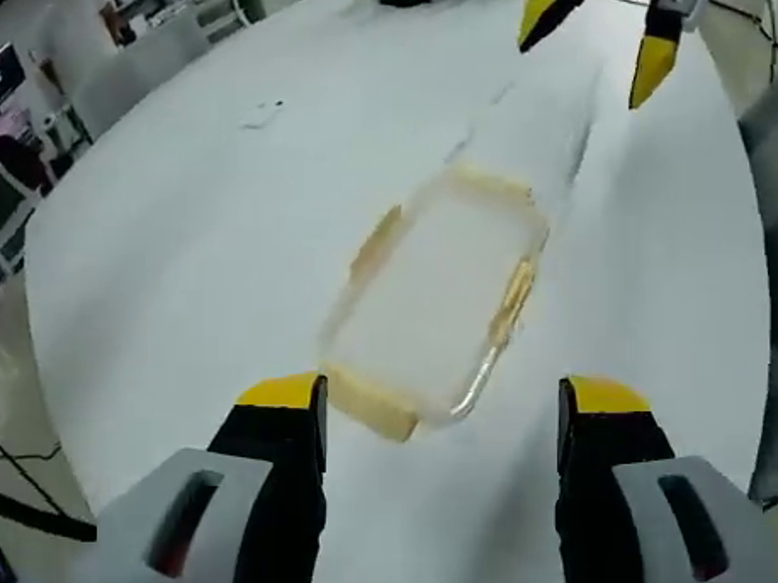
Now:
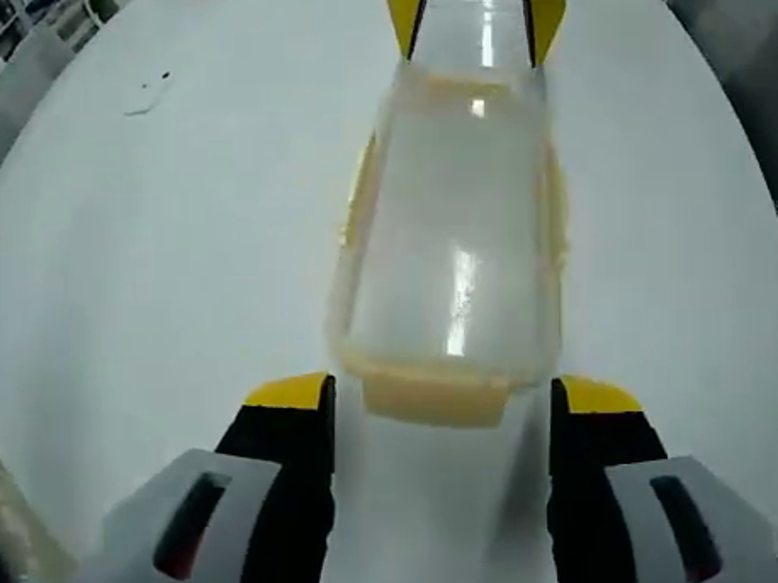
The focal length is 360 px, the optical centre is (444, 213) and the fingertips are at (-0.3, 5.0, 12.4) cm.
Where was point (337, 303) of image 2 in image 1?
[329, 322]
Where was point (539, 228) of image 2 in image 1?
[498, 311]
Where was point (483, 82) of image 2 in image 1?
[512, 182]
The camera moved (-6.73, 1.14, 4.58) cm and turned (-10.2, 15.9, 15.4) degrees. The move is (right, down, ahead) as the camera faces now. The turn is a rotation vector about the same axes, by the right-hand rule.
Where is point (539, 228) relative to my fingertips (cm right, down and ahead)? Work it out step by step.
Same point in image 1: (498, 311)
Lens distortion: small
Corrected for the turn = (498, 311) rotated by (10.2, -15.9, -15.4) degrees = (413, 241)
Parallax in x = 413 − 539 = -126 px
Pixels from centre = 413 − 444 = -31 px
Depth = (focal length × move right − pixels from centre × move ahead) ÷ parallax = (360 × (-6.73) − (-31) × 4.58) ÷ (-126) = (-2422.8 − (-141.98)) ÷ (-126) = -2280.82 ÷ (-126) = 18.1 cm
Right of the camera = (x − centre x) × depth ÷ focal length = (539 − 444) × 18.1 ÷ 360 = 4.8 cm
Down from the camera = (y − centre y) × depth ÷ focal length = (228 − 213) × 18.1 ÷ 360 = 0.8 cm
Offset = (right, down, depth) − fingertips = (4.8, 0.8, 18.1) − (-0.3, 5.0, 12.4) = (5.1, -4.2, 5.7) cm
Is that point where the fingertips would close? no
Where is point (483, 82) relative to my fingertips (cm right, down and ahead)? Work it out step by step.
Same point in image 1: (512, 182)
Lens distortion: small
Corrected for the turn = (512, 182) rotated by (10.2, -15.9, -15.4) degrees = (393, 113)
Parallax in x = 393 − 483 = -90 px
Pixels from centre = 393 − 444 = -51 px
Depth = (focal length × move right − pixels from centre × move ahead) ÷ parallax = (360 × (-6.73) − (-51) × 4.58) ÷ (-90) = (-2422.8 − (-233.58)) ÷ (-90) = -2189.22 ÷ (-90) = 24.3 cm
Right of the camera ≈ 2.8 cm
Down from the camera ≈ -9.3 cm
Offset = (right, down, depth) − fingertips = (2.8, -9.3, 24.3) − (-0.3, 5.0, 12.4) = (3.1, -14.3, 11.9) cm
Is that point where the fingertips would close? no
